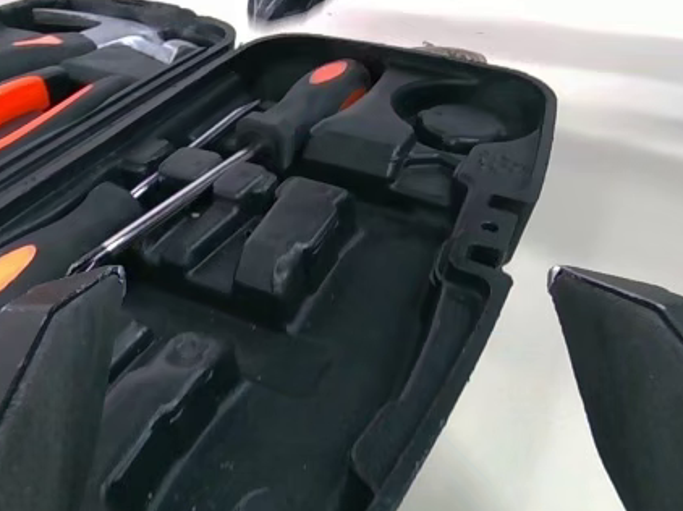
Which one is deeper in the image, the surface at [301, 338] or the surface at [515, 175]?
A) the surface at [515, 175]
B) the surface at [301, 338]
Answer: A) the surface at [515, 175]
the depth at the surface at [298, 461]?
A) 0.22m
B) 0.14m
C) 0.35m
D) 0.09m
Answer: B) 0.14m
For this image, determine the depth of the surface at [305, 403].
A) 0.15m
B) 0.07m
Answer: A) 0.15m
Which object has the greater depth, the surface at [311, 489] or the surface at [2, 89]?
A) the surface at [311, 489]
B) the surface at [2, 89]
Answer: B) the surface at [2, 89]
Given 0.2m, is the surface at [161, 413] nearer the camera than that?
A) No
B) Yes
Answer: B) Yes
